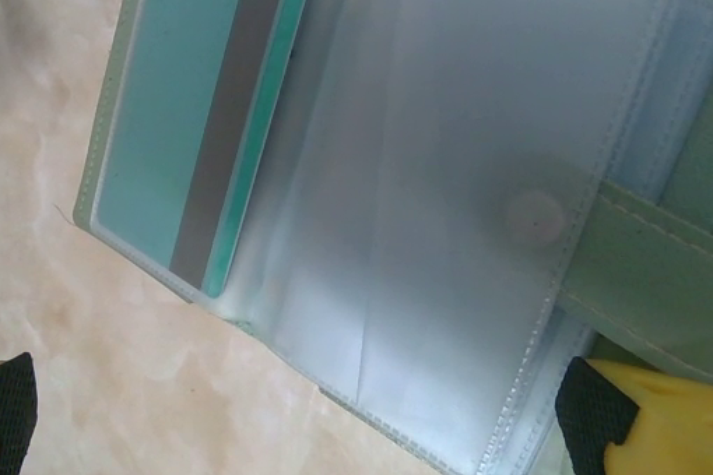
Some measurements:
Suppose the lens faces south horizontally: is the tab clasp at [661, 260] more to the west or east of the image centre?
Answer:
West
Starting at the tab clasp at [661, 260] and applying the offset to the teal credit card at [210, 105] twice, on which side of the teal credit card at [210, 105] do you land, left or right?
Answer:
Left
If the image is covered over from the bottom upward, is the teal credit card at [210, 105] hidden before the tab clasp at [661, 260]?
Answer:
No
Facing the same way as the lens, would the teal credit card at [210, 105] be off to your right or left?
Answer:
Left
Imagine walking toward the camera from a point far beyond both objects along its line of sight. Which would you reach first, the tab clasp at [661, 260] or the teal credit card at [210, 105]?
Answer:
The teal credit card
Which statement about distance from the camera is true: the teal credit card at [210, 105] is nearer or the tab clasp at [661, 260] is nearer?
Answer:
The tab clasp is nearer
